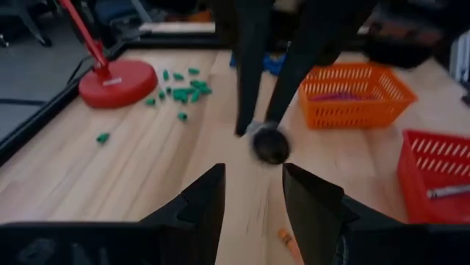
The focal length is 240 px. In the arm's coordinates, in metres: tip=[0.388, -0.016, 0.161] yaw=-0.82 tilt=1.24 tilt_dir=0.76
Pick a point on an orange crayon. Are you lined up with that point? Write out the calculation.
Orange crayon: at (288, 243)
Where the gripper would land if lowered straight down: (258, 176)
Error right in the image ≈ 0.036 m
Error up in the image ≈ 0.044 m, after correcting for the viewing angle (in raw pixels, the point is below the landing spot)
Image right, in the arm's axes = (cos(yaw), sin(yaw)) = (cos(-0.82), sin(-0.82)) = (0.682, -0.731)
Image up, in the arm's axes = (-sin(yaw), cos(yaw)) = (0.731, 0.682)
Move = error right · image right + error up · image up = 0.036 · (0.682, -0.731) + 0.044 · (0.731, 0.682) = (0.057, 0.004) m
Target = tip + move = (0.388, -0.016) + (0.057, 0.004) = (0.445, -0.012) m
Length of the move = √(0.057² + 0.004²) = 0.057 m
Lined up (within 0.02 m)? 0.057 ≥ 0.02, so no
